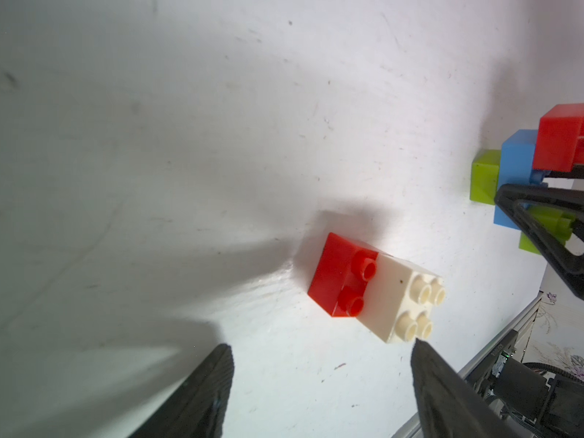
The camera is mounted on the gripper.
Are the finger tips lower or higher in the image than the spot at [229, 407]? The finger tips are higher in the image.
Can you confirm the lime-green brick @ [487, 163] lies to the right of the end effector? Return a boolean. true
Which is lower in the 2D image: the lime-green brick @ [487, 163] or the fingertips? The fingertips are lower in the 2D image.
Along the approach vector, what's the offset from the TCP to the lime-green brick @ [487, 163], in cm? About 12.0cm along the axis.
